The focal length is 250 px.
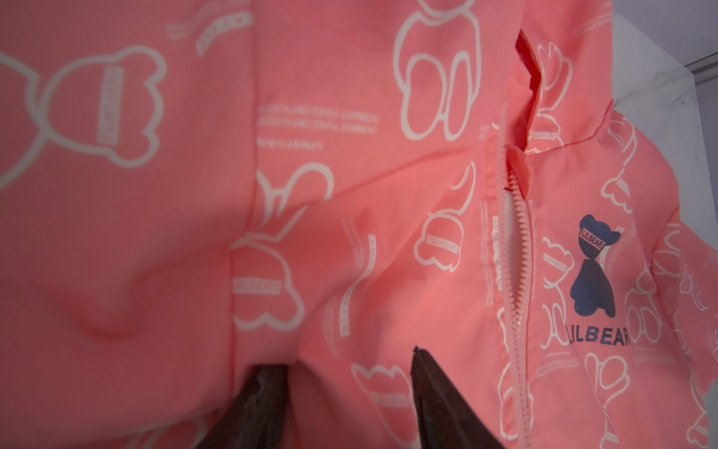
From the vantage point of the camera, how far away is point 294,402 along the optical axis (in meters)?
0.084

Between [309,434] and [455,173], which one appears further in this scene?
[455,173]

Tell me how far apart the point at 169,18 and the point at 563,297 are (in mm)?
258

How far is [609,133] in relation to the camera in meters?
0.214

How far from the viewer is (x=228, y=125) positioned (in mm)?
75

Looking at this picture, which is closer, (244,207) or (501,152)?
(244,207)

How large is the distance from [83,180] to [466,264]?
0.158 meters

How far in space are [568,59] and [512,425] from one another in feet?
0.749

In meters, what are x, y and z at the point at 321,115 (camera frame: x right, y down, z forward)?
(-0.011, -0.032, 0.081)

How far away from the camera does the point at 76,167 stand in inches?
2.62

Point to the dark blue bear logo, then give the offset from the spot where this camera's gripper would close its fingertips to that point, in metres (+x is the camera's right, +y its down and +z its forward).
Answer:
[592, 268], offset (0.192, -0.015, 0.109)

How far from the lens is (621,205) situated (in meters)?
0.216

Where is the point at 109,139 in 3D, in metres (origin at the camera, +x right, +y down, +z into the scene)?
(-0.068, -0.021, 0.069)

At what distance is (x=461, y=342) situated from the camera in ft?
0.439

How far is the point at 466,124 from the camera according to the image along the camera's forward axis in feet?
0.374

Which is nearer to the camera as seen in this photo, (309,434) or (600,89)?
(309,434)

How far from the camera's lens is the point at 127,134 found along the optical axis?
0.070 metres

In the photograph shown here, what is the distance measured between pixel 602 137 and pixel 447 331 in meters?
0.209
